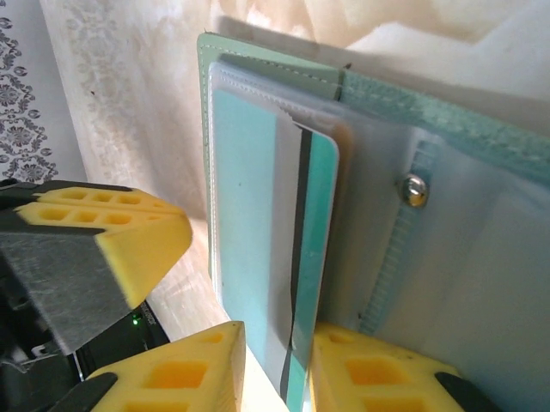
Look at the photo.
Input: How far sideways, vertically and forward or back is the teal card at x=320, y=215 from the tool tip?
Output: right by 0.9 cm; up by 4.0 cm; back by 0.5 cm
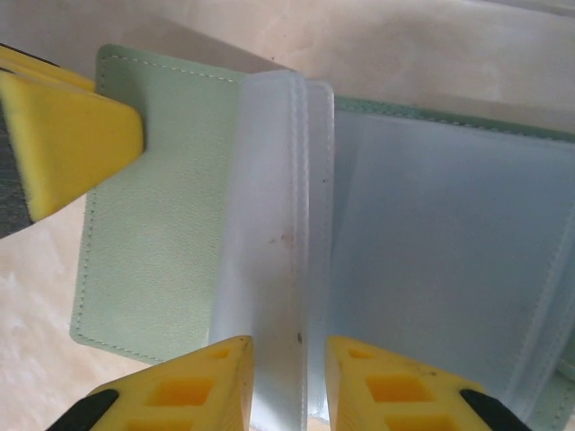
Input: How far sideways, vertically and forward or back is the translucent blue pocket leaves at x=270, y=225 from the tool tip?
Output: left by 0.5 cm; up by 2.6 cm; forward by 2.3 cm
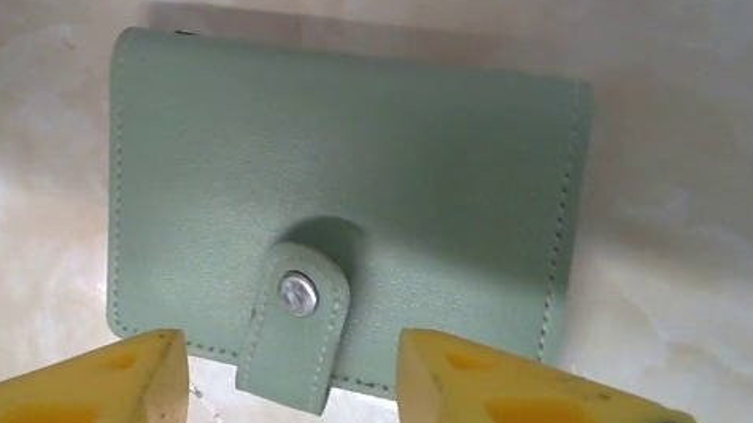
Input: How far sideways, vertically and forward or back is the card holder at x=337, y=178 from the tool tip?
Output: right by 1.0 cm; up by 0.4 cm; forward by 4.6 cm
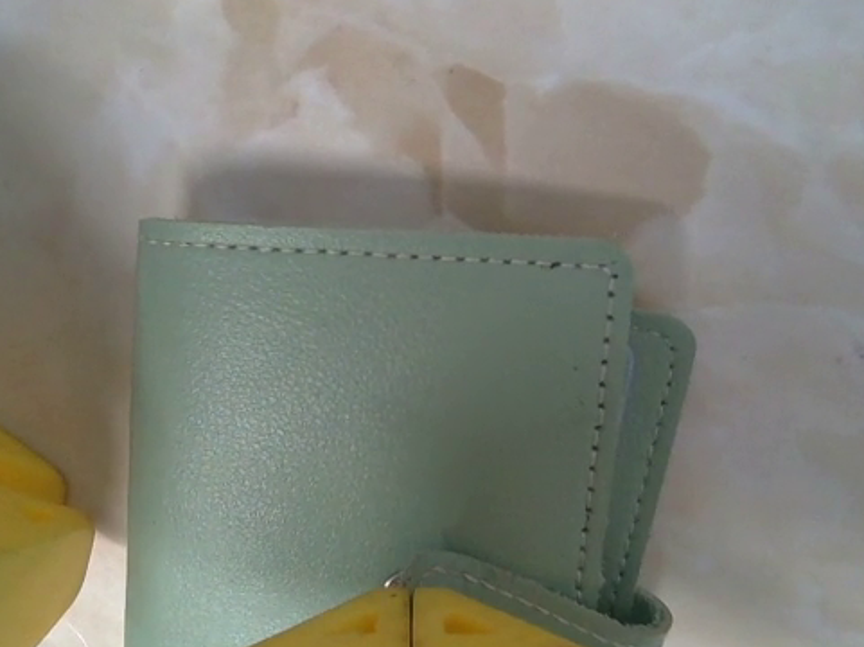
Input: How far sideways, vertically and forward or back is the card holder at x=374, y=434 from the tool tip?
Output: left by 0.5 cm; up by 2.2 cm; forward by 1.3 cm
